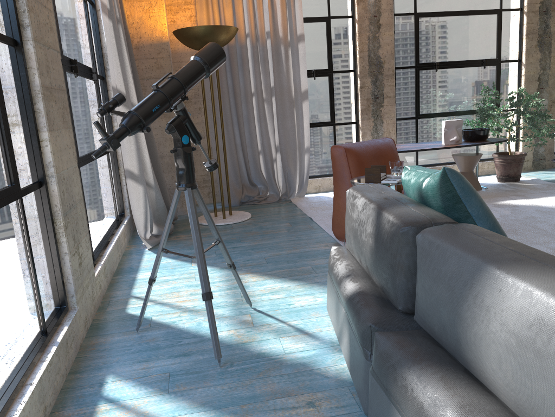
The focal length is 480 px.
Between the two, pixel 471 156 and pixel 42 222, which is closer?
pixel 42 222

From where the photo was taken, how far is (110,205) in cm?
398

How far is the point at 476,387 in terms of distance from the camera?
1175 mm

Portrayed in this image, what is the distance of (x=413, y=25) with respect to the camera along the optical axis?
232 inches

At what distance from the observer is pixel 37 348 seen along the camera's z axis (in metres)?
1.95

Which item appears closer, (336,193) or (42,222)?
(42,222)

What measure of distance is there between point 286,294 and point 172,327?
70 centimetres

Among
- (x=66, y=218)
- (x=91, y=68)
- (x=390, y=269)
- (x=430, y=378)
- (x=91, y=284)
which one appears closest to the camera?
(x=430, y=378)

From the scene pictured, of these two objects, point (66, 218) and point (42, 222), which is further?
point (66, 218)

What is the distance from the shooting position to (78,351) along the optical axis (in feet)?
7.62

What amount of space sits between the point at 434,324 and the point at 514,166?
4.87 metres

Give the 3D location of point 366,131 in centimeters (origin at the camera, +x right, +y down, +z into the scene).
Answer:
(110, -96, 595)

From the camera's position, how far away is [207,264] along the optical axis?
3.49 m

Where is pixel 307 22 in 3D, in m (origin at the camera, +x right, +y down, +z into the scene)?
(0.35, -2.18, 5.65)

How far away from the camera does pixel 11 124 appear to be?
1.96 metres

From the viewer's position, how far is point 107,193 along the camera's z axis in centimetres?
392

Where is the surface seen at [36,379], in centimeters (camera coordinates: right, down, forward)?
(-89, 63, 177)

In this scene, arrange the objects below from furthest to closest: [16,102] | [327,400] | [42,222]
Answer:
[42,222] → [16,102] → [327,400]

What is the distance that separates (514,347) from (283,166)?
456 centimetres

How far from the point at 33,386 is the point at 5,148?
90 centimetres

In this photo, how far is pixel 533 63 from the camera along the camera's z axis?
618cm

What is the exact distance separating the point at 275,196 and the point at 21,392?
13.3 feet

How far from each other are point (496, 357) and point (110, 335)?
1.96 m
